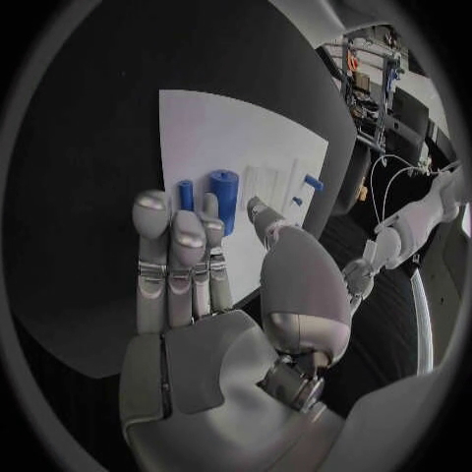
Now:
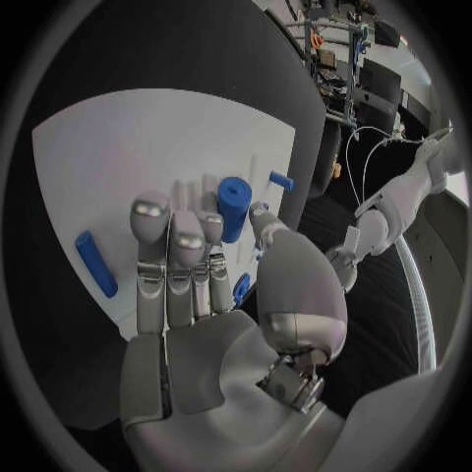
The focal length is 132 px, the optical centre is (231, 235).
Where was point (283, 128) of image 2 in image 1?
[316, 140]
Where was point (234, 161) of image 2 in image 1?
[284, 155]
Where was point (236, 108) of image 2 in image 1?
[291, 118]
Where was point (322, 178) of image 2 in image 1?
[347, 197]
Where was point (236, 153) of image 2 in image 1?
[286, 150]
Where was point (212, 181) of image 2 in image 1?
[269, 164]
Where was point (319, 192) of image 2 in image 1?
[342, 210]
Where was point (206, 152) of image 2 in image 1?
[269, 143]
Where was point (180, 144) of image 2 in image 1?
[256, 131]
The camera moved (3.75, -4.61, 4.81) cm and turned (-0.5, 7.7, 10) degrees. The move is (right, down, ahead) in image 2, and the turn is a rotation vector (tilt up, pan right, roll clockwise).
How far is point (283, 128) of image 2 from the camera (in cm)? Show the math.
Match in image 1: (316, 140)
Lens distortion: too large to triangulate
Estimated depth ≈ 20.0 cm
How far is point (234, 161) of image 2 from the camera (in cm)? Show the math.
Match in image 1: (284, 155)
Lens distortion: too large to triangulate
Estimated depth ≈ 15.2 cm
